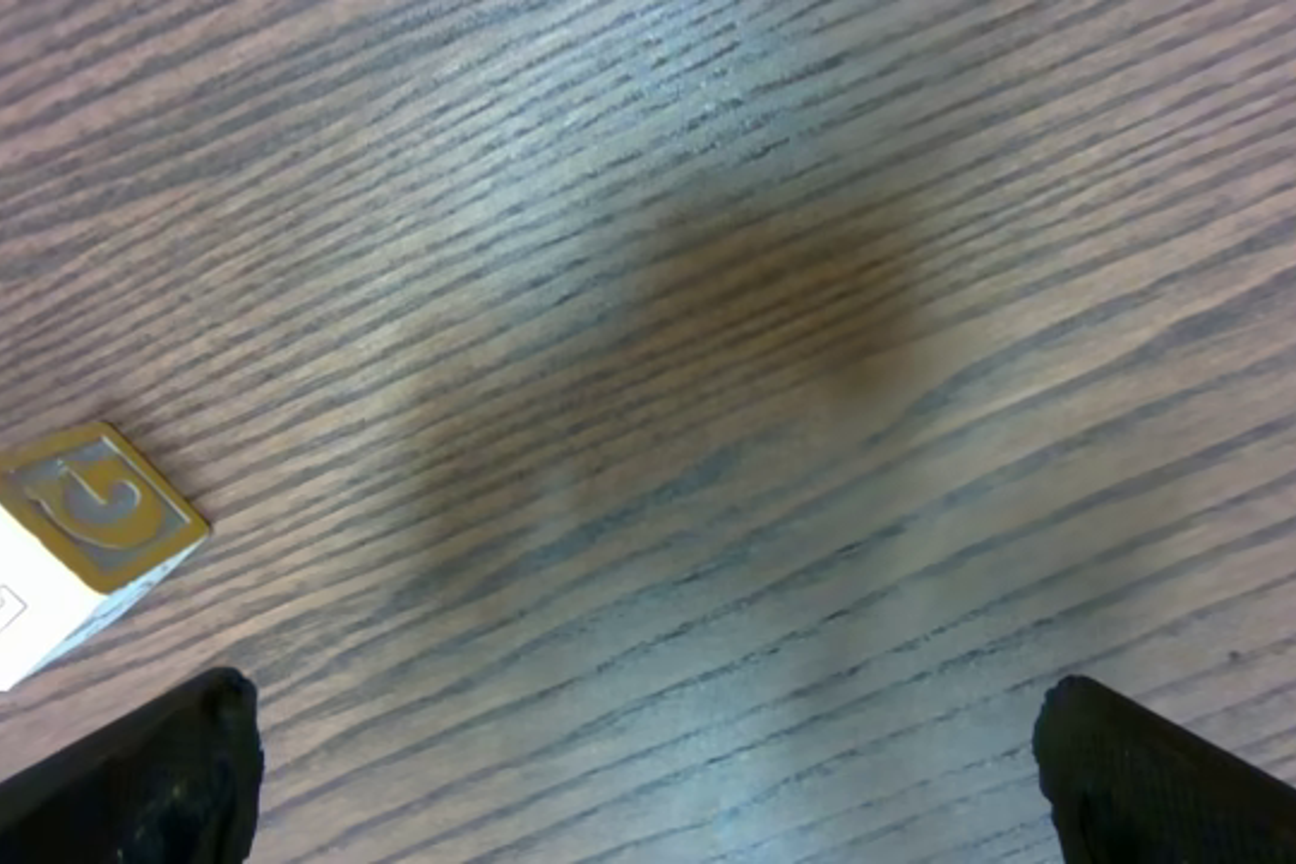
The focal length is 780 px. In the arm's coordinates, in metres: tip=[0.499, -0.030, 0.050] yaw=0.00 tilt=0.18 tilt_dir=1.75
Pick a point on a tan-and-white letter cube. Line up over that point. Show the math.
Tan-and-white letter cube: at (51, 550)
Where the gripper would land: (677, 545)
Offset right in the image ≈ -0.099 m
Offset up in the image ≈ 0.008 m
Image right, in the arm's axes = (cos(yaw), sin(yaw)) = (cos(0.00), sin(0.00)) = (1.000, 0.000)
Image up, in the arm's axes = (-sin(yaw), cos(yaw)) = (0.000, 1.000)
Move = offset right × image right + offset up × image up = -0.099 × (1.000, 0.000) + 0.008 × (0.000, 1.000) = (-0.099, 0.008) m
Target = tip + move = (0.499, -0.030) + (-0.099, 0.008) = (0.400, -0.022) m
Length of the move = √((-0.099)² + 0.008²) = 0.099 m
Lined up to begin with (within 0.02 m)? 0.099 ≥ 0.02, so no
